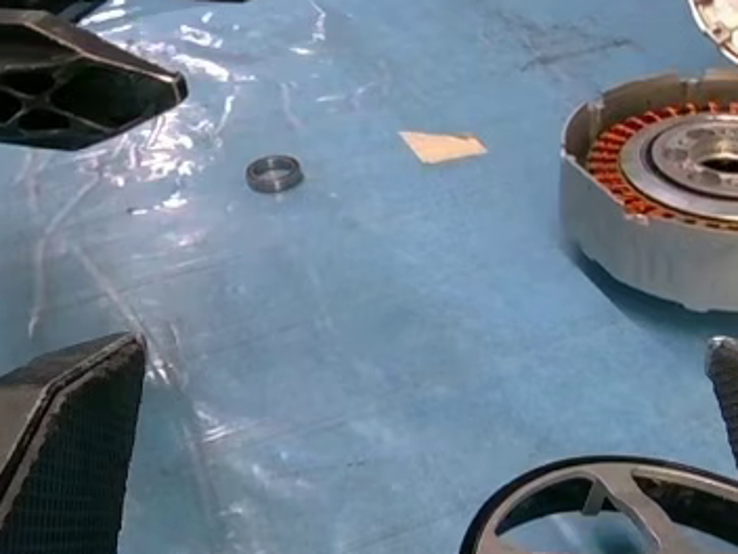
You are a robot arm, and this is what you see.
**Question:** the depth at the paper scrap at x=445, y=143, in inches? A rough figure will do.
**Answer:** 13 in or so.

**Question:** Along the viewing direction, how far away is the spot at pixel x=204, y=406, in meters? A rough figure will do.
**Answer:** It's about 0.22 m away.

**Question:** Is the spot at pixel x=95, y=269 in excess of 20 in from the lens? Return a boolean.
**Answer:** false

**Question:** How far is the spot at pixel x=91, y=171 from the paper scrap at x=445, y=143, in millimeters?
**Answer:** roughly 141 mm

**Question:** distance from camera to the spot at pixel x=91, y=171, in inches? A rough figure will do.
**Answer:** The depth is 13 in.

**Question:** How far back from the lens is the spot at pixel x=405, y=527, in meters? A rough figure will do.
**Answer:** It's roughly 0.18 m from the lens.

